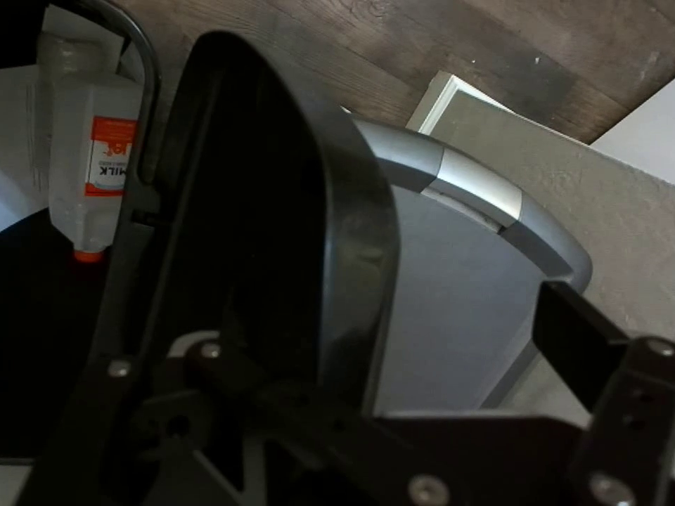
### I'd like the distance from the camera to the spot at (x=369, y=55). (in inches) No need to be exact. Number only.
35

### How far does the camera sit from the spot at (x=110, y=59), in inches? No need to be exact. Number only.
25

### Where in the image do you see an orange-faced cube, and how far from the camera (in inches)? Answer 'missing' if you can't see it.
missing

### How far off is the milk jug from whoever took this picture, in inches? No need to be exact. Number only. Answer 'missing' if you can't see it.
25

